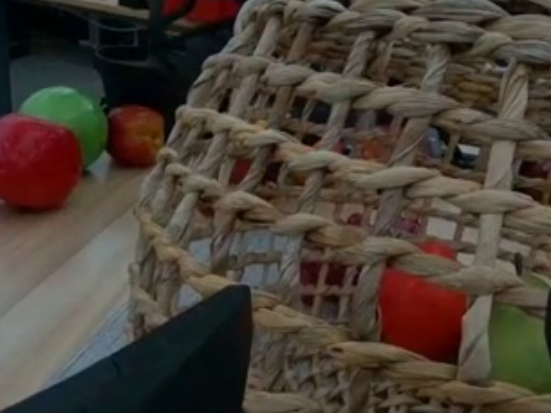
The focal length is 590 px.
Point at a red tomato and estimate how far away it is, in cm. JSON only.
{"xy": [24, 159], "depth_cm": 46.9}
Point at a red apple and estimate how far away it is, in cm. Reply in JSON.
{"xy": [132, 119], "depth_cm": 60.5}
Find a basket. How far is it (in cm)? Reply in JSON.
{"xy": [463, 69], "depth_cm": 17.3}
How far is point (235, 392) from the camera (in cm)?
9.5
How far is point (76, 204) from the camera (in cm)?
52.3
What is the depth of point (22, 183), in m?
0.471
